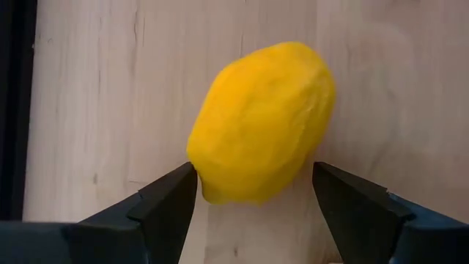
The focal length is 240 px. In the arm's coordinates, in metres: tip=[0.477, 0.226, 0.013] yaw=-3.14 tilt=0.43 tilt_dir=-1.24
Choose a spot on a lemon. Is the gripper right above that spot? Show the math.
Lemon: pixel (260, 124)
Where the gripper would land: (258, 175)
Gap right in the picture ≈ 0.003 m
Gap up in the picture ≈ 0.021 m
Picture right, in the arm's axes = (cos(yaw), sin(yaw)) = (cos(-3.14), sin(-3.14)) = (-1.000, -0.002)
Picture up, in the arm's axes = (-sin(yaw), cos(yaw)) = (0.002, -1.000)
Move = gap right * picture right + gap up * picture up = 0.003 * (-1.000, -0.002) + 0.021 * (0.002, -1.000) = (-0.003, -0.021) m
New position = tip + move = (0.477, 0.226) + (-0.003, -0.021) = (0.474, 0.205) m
Distance to move = sqrt((-0.003)^2 + (-0.021)^2) = 0.021 m
Lined up (within 0.02 m)? 0.021 >= 0.02, so no
